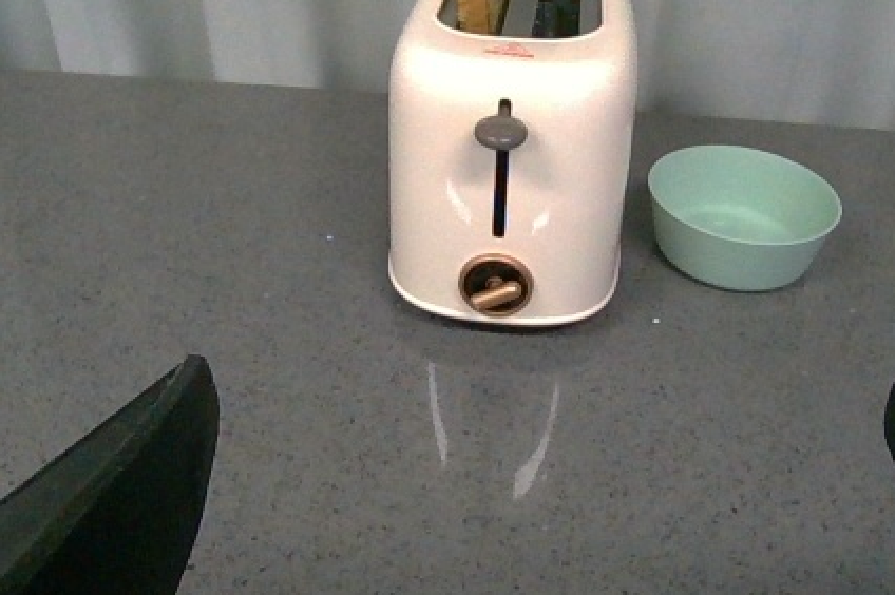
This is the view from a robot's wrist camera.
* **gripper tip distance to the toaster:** 294 mm
